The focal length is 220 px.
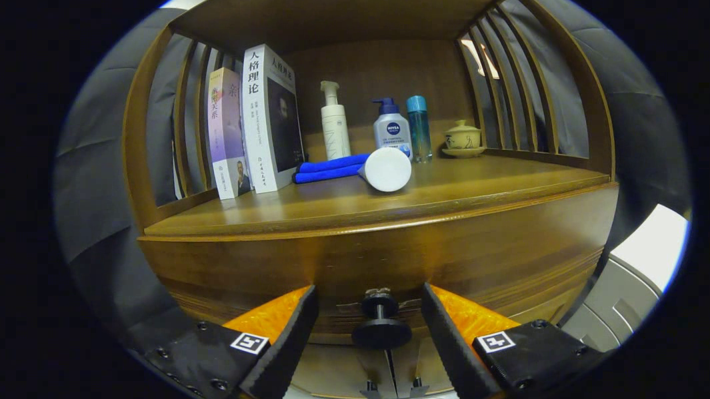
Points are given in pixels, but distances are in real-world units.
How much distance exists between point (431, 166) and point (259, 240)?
0.260 metres

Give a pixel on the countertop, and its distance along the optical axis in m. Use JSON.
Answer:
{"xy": [475, 191], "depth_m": 0.147}

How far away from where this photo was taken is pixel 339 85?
1.438 ft

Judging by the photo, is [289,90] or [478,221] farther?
[289,90]

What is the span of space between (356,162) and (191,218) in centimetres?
24.4

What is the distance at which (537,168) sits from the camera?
0.198 m

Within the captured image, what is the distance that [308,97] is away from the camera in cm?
44.7

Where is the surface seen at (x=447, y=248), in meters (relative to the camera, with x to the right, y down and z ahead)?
(0.061, 0.038, 0.132)

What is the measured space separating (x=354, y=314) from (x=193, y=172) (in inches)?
12.56

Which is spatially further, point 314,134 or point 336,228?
point 314,134

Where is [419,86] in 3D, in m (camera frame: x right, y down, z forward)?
(0.142, -0.299, 0.425)

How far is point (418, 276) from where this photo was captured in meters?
0.138

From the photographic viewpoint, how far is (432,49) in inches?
15.37

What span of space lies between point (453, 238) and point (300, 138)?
0.380 m

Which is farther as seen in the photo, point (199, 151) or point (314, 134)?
point (314, 134)

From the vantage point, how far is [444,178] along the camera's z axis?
20.9 centimetres

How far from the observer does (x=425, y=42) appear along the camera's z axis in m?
0.387

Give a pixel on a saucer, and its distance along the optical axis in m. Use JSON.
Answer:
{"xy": [464, 153], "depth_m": 0.363}

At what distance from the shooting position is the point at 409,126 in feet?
1.220
